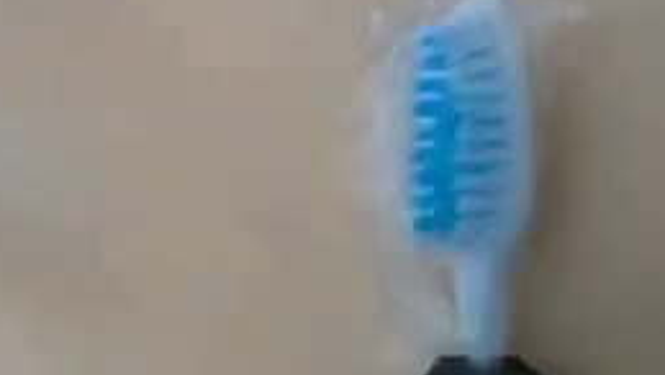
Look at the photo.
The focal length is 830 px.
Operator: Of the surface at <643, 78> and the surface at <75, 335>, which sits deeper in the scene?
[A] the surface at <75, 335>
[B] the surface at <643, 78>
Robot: [A]
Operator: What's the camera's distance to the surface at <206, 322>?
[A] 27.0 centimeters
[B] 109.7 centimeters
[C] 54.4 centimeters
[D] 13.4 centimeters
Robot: [D]
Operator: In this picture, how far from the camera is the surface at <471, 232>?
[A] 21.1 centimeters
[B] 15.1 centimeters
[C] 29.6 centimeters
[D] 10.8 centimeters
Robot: [D]
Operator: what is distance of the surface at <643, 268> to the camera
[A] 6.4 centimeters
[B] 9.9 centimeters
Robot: [B]
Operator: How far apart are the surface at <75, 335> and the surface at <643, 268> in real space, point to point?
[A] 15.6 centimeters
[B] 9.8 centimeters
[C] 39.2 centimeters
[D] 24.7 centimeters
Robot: [B]
